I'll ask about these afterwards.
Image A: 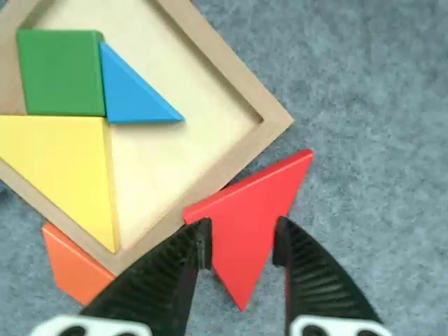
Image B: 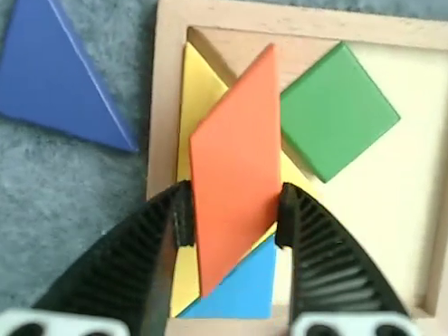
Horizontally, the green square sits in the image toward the right.
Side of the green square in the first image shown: left.
